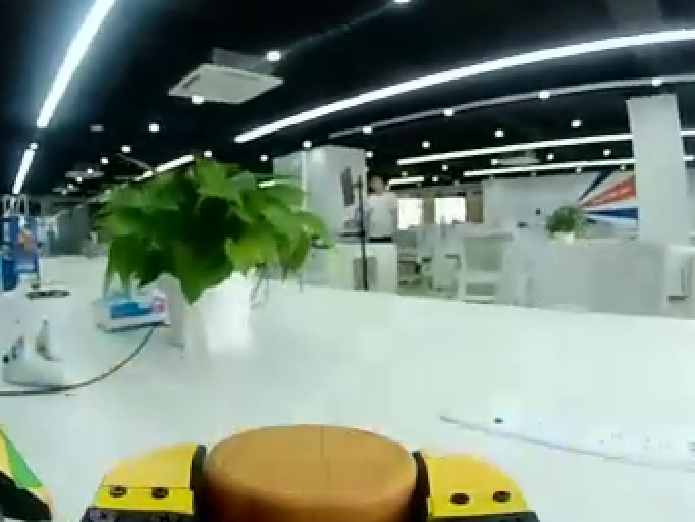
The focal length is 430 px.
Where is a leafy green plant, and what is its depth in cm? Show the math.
Location: (200, 221)
Opposite edges: (193, 163), (225, 281)
Span in pixels = sqrt((225 - 193)^2 + (281 - 163)^2) = 122 px
Real span: about 18.5 cm
Distance = focal length * real span / span in pixels = 430 * 18.5 / 122 = 65.2 cm
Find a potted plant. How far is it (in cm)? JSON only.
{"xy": [567, 219], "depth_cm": 307.1}
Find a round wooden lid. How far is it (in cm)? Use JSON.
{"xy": [304, 500], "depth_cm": 7.4}
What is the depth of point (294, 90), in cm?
463.1
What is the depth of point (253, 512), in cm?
7.4
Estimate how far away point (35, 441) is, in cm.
31.9
